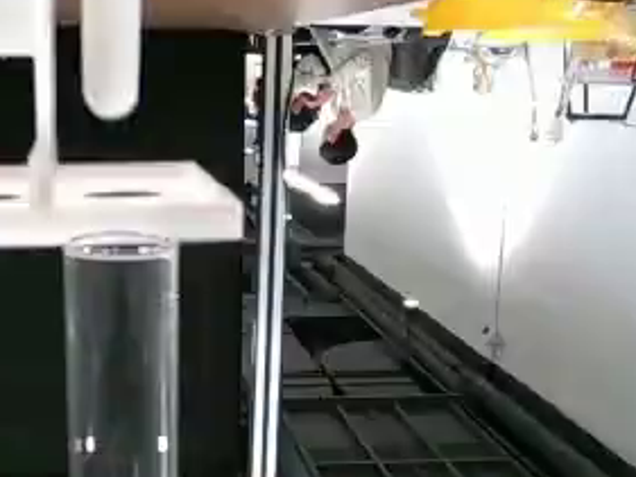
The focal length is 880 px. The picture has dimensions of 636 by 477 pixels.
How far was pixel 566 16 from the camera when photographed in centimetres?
75.5

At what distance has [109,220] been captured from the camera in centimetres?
15.4

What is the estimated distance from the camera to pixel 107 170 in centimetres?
18.6

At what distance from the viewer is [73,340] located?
14.0 centimetres

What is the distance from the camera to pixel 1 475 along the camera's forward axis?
4.462 ft

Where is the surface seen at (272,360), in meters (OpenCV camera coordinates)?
(-0.076, 0.198, 1.423)

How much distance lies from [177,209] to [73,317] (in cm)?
2.9

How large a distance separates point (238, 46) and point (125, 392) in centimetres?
125.9

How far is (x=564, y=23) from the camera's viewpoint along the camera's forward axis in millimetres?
760

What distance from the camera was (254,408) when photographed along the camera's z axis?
4.703ft

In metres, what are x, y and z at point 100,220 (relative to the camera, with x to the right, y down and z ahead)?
(-0.039, -0.003, 0.154)

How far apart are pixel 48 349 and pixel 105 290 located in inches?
50.60

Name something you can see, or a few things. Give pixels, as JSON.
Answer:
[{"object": "clear test tube", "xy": [123, 460]}]

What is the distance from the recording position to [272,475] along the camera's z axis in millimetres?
1468
